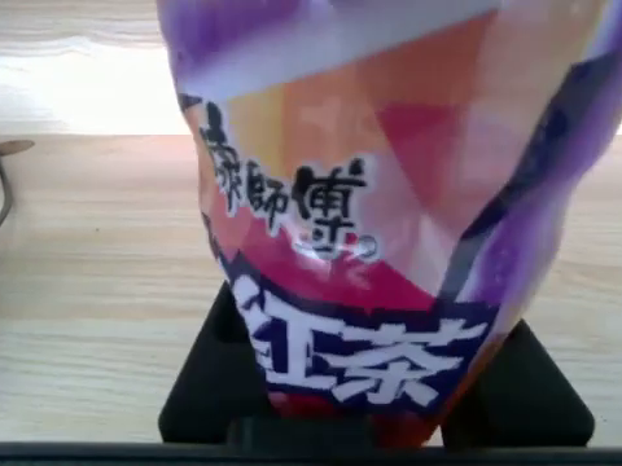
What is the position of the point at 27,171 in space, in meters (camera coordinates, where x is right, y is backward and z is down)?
(-0.274, -0.421, -0.060)

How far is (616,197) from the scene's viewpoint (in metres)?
0.328

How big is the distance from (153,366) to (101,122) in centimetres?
37.3

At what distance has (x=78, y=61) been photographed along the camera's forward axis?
1.502 feet

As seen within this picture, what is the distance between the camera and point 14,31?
1.472 ft

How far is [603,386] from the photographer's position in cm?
19.6

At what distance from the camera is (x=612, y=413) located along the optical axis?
185 millimetres

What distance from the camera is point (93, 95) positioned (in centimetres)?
47.7

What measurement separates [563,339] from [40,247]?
33.9 centimetres

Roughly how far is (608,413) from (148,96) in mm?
478

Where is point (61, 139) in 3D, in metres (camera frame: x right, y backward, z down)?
(-0.283, -0.493, -0.107)

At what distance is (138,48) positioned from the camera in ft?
1.451

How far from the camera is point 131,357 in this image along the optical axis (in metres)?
0.222

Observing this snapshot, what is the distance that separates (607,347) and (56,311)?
30.3cm

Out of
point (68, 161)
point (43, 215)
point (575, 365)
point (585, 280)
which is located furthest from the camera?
point (68, 161)

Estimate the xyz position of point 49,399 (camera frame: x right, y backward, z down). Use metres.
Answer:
(-0.123, -0.204, 0.079)

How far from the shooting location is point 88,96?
0.479 meters

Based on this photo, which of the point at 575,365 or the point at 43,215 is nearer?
the point at 575,365

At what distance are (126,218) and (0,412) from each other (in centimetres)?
16.6

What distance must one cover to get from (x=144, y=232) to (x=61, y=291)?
71mm

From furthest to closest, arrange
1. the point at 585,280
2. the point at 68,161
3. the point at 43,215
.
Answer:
1. the point at 68,161
2. the point at 43,215
3. the point at 585,280

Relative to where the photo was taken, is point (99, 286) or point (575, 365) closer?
point (575, 365)
